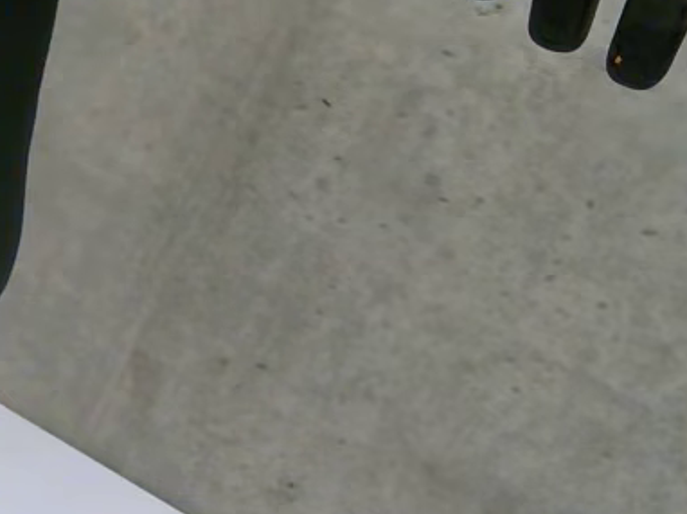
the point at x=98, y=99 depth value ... 72.4 cm
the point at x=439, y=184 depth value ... 66.7 cm
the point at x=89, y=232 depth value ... 72.7 cm
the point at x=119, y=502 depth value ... 68.3 cm
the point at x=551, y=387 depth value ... 65.2 cm
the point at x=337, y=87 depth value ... 68.3 cm
